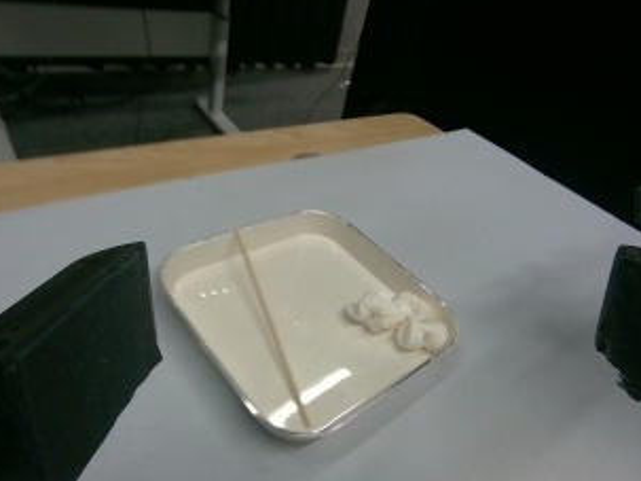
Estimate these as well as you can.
depth excess of the surface at (322, 189) over the soft white wad at (396, 314) (cm): 13.3
the white tray at (417, 297) range from camera (cm): 31.2
z offset the surface at (87, 43) from the surface at (307, 316) (cm): 124.6
the surface at (121, 314) depth (cm): 8.2
depth at the surface at (309, 66) (cm): 264.0
camera-to-surface at (240, 234) distance (cm): 32.3
the surface at (350, 100) distance to camera (cm): 155.0
